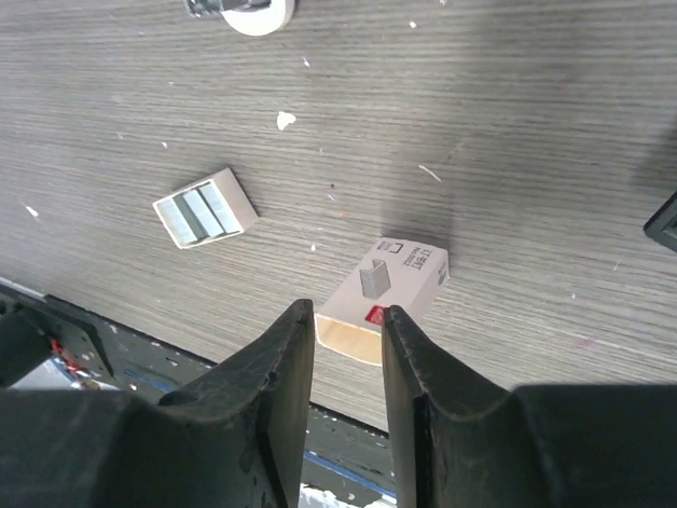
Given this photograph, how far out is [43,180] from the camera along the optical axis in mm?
332

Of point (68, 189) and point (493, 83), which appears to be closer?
point (493, 83)

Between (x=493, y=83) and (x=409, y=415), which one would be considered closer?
(x=409, y=415)

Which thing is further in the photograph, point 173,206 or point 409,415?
point 173,206

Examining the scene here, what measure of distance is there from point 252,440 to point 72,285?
0.412 m

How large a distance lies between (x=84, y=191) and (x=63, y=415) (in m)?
0.319

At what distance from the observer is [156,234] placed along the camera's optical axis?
29.5 cm

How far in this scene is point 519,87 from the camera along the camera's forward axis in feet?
0.464

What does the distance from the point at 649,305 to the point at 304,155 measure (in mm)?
143

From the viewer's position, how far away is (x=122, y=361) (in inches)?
17.54

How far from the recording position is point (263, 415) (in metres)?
0.069

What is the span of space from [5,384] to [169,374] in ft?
0.560

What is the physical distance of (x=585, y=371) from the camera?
0.605ft

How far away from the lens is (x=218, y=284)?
0.290 meters

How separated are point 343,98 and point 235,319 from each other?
175 mm

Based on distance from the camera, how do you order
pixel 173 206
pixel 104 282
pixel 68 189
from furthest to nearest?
pixel 104 282
pixel 68 189
pixel 173 206

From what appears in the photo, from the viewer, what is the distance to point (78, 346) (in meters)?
0.464

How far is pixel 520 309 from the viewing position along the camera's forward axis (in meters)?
0.185

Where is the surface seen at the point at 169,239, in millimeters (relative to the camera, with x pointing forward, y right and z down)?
(290, -103, -9)

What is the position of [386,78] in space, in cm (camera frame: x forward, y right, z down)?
(16.2, 1.7, -6.1)

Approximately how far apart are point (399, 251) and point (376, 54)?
7.4 cm

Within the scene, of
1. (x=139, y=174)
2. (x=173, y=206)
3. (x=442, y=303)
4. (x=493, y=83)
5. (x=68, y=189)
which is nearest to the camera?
(x=493, y=83)

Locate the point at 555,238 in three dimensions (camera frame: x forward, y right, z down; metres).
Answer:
(0.161, 0.077, -0.005)
